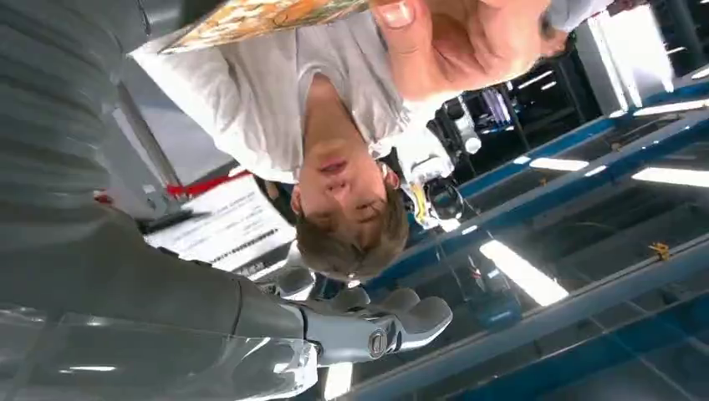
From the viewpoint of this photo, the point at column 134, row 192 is 1.3 m away.
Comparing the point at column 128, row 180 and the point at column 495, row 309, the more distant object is the point at column 495, row 309.
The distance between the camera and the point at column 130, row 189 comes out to 1.3 m.
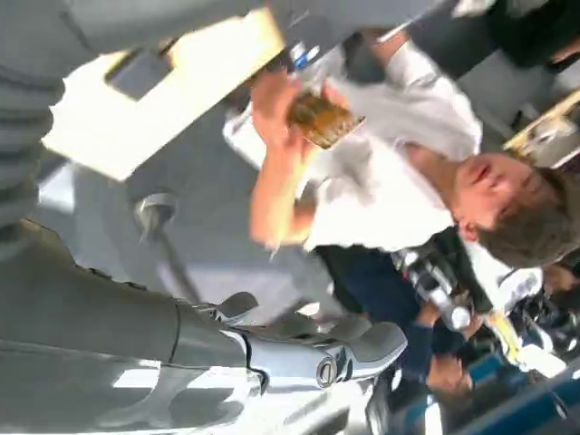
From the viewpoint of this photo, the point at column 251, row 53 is 0.6 m away.
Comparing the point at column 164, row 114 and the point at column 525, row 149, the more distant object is the point at column 525, row 149.
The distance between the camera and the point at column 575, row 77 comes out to 2.3 m.
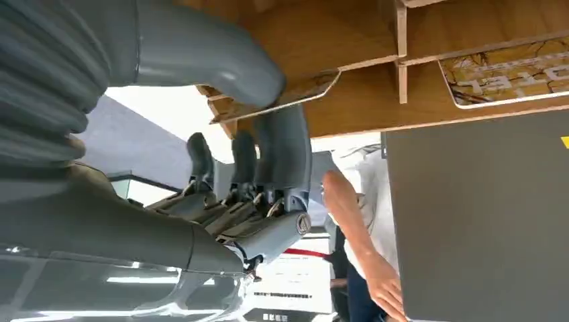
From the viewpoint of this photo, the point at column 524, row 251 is 0.2 m away.
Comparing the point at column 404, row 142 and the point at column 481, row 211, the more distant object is the point at column 404, row 142.
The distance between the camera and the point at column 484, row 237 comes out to 0.2 m.
